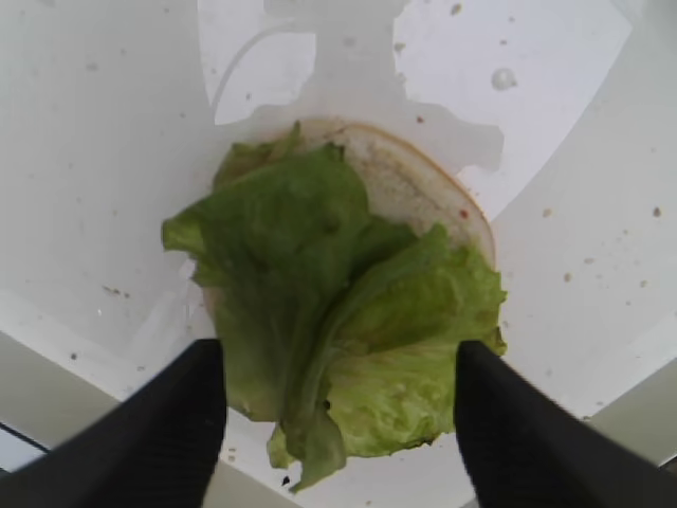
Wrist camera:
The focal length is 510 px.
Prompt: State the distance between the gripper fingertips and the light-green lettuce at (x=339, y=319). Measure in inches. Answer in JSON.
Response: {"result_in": 0.7}

